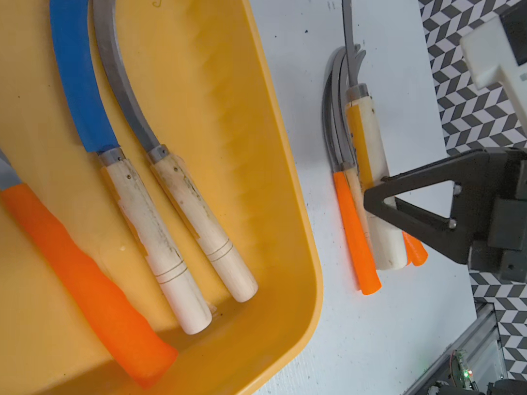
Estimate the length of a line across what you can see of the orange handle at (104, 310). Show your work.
Real span ≈ 14.7 cm
Endpoints: (1, 195), (162, 374)
Span in the image = sqrt((162 - 1)^2 + (374 - 195)^2) = 241 px
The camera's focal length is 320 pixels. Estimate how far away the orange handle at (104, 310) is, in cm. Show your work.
Distance from the camera = focal length * real span / span in the image = 320 * 14.7 / 241 = 19.5 cm
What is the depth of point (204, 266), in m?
0.271
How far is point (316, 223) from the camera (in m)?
0.372
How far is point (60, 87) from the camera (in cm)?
22.3
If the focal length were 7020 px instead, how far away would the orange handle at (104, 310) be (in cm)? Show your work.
Distance from the camera = focal length * real span / span in the image = 7020 * 14.7 / 241 = 428.2 cm
